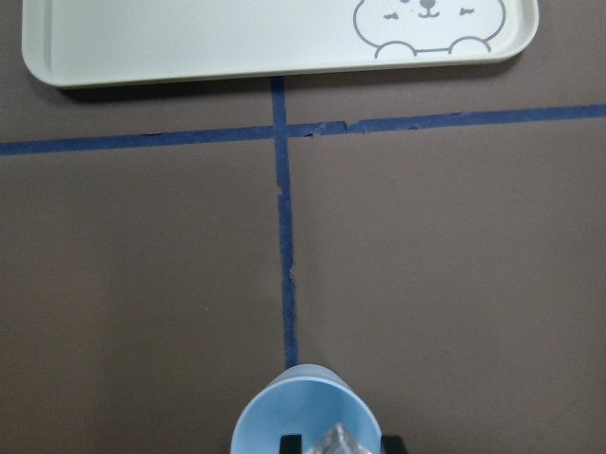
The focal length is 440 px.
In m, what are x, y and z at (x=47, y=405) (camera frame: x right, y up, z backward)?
(-0.179, -0.126, -0.305)

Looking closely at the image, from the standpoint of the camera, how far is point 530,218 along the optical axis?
310 millimetres

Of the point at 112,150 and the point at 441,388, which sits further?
the point at 112,150

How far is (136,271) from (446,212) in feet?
0.74

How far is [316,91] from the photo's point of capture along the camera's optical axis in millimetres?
324

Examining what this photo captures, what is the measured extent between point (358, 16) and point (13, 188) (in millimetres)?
286

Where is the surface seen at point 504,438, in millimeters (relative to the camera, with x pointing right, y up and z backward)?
(135, -144, -295)

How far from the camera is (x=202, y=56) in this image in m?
0.33

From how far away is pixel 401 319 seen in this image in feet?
1.00

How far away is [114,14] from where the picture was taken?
0.33m

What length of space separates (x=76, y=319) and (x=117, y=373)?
0.05 metres

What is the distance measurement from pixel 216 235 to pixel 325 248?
0.08m

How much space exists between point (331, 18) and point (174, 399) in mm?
299

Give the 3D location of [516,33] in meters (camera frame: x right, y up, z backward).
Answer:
(0.157, 0.142, -0.322)

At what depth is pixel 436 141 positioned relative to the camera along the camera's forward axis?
1.041 ft

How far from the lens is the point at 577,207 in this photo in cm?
31.0

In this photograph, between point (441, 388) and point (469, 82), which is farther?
point (469, 82)

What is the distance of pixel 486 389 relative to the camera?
299 mm

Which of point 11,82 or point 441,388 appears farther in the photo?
point 11,82

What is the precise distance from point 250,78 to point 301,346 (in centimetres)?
19.9

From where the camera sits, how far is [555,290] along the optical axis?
0.30 metres
